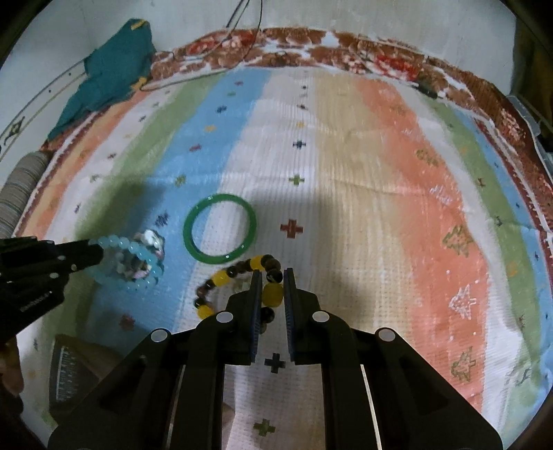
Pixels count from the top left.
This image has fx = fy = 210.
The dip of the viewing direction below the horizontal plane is 59°.
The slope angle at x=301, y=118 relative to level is 0°.
